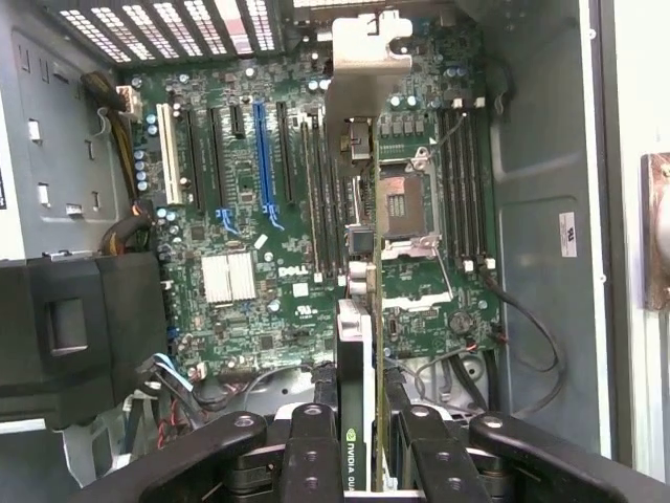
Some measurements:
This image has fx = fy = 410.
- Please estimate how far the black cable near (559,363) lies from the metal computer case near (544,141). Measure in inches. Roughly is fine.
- roughly 6 in
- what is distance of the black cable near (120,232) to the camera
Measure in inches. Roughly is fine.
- Around 12 in.
